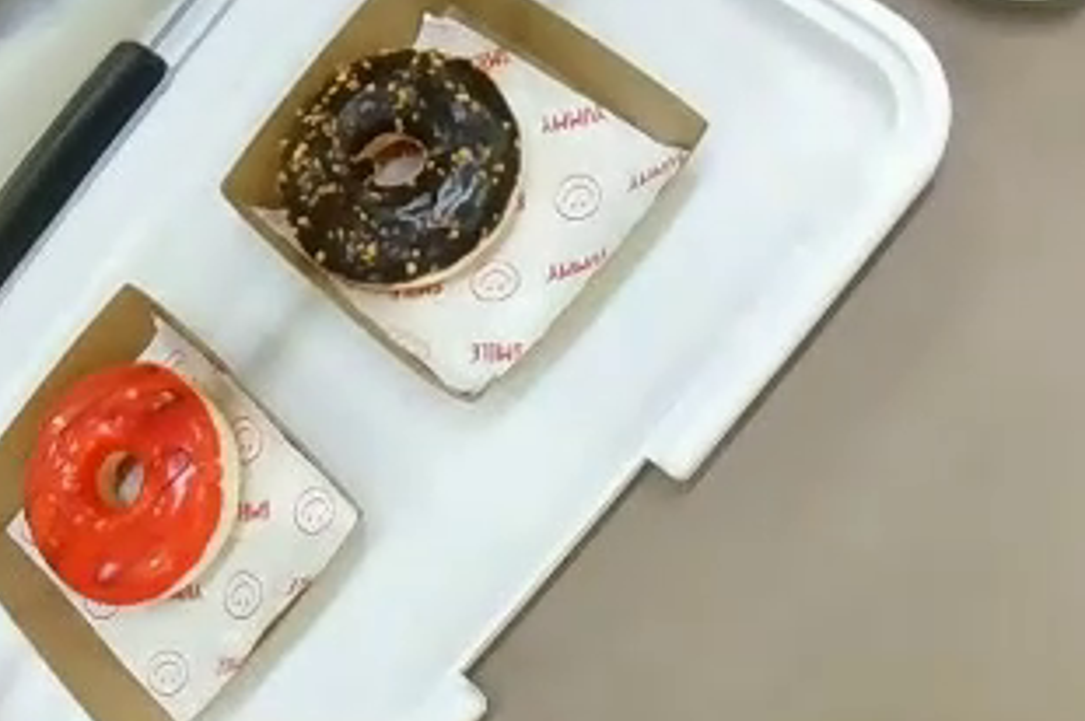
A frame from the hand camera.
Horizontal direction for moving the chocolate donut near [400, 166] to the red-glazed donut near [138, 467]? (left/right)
Left.

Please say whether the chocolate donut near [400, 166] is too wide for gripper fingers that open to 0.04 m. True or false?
True.

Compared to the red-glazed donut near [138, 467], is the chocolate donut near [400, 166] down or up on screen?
Up.

